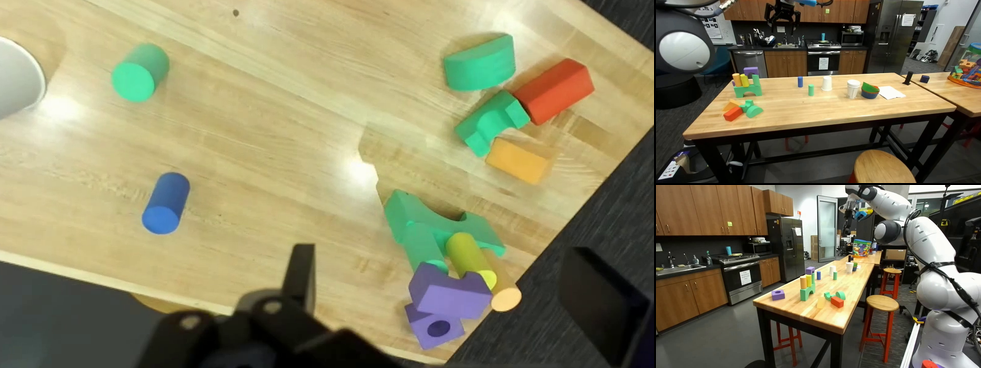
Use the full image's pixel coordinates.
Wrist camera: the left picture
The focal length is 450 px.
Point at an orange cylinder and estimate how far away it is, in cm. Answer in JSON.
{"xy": [506, 295], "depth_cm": 53.1}
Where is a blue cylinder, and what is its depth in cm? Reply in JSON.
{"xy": [168, 199], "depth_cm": 49.9}
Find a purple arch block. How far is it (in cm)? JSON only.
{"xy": [447, 296], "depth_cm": 46.6}
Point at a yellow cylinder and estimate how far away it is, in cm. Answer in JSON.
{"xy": [470, 258], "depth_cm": 52.8}
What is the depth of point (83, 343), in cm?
197.7
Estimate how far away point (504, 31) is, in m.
0.513
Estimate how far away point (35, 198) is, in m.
0.533
